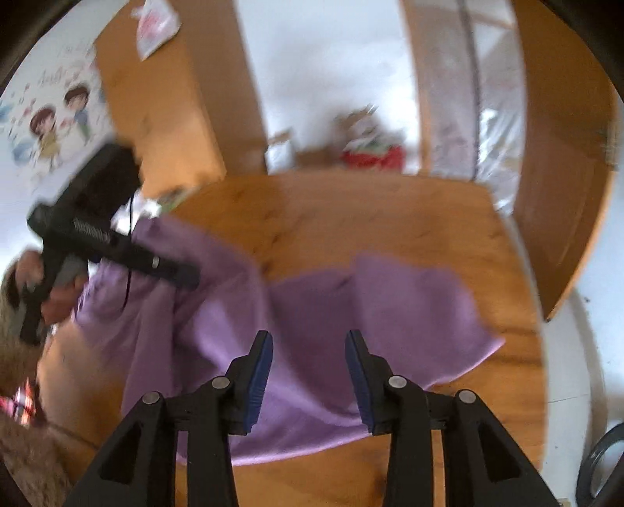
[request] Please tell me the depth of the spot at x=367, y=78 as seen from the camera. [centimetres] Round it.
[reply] That's 98 centimetres.
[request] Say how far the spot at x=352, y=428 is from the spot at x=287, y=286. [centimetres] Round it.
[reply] Around 14 centimetres.
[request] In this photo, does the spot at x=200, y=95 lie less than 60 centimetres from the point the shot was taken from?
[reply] no
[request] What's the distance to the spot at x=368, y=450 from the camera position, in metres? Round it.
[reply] It's 0.12 metres away.
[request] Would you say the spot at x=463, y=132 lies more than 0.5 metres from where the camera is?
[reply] yes
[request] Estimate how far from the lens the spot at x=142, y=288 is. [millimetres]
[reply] 291 millimetres or so.
